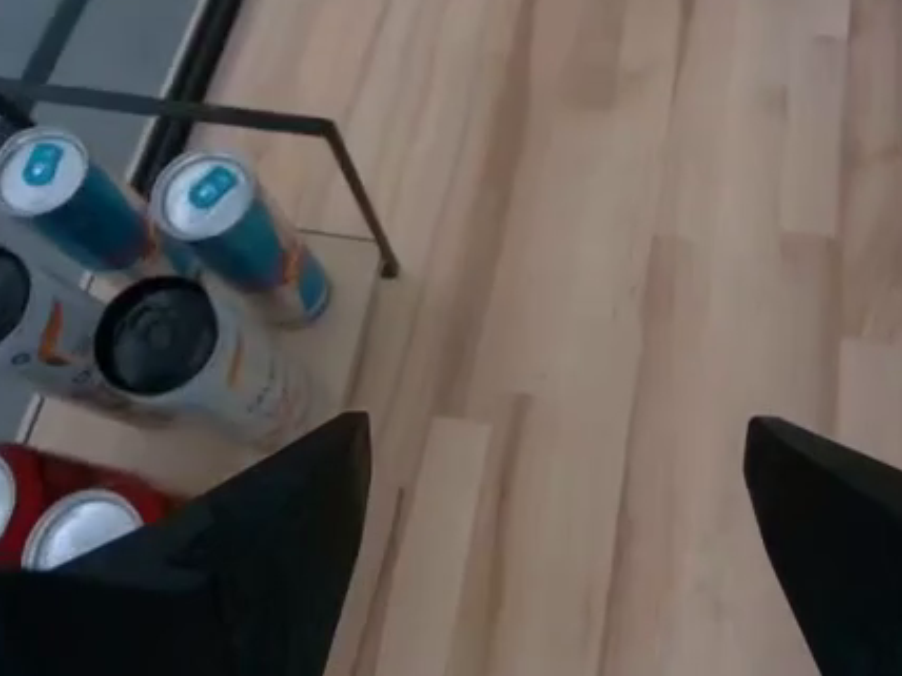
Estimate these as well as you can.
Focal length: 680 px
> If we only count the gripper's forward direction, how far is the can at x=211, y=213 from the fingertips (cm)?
approximately 23.3 cm
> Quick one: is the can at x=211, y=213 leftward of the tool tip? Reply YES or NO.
YES
